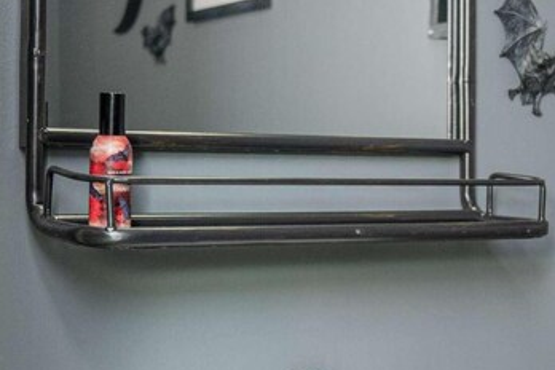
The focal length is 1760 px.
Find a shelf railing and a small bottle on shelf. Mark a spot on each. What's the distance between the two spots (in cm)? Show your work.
Shelf railing: at (291, 217), depth ≈ 162.5 cm
Small bottle on shelf: at (110, 165), depth ≈ 152.3 cm
Offset across the image ≈ 16.0 cm
Depth offset = 162.5 - 152.3 = 10.2 cm
Total distance = sqrt(offset across the image^2 + depth offset^2) = sqrt(16.0^2 + 10.2^2) = 19.0 cm
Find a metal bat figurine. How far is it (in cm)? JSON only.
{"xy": [536, 56], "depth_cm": 184.4}
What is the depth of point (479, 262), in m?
1.813
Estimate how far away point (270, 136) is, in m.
1.670
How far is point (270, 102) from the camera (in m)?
1.677
